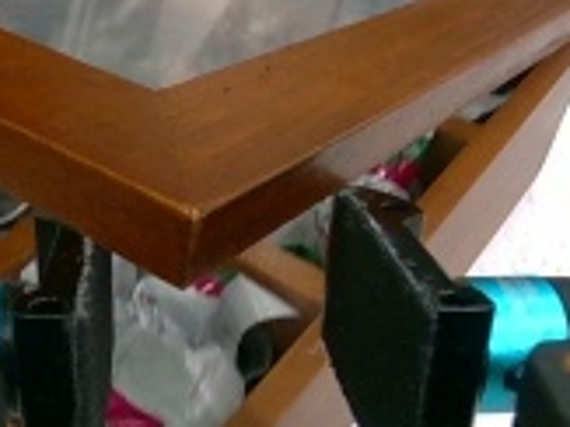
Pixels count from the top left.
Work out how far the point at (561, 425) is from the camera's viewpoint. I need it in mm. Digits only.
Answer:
71
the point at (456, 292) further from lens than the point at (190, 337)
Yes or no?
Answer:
No
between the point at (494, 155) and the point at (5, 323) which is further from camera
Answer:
point at (494, 155)
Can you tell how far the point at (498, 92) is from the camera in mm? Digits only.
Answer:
200
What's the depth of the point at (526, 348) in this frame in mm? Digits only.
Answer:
86
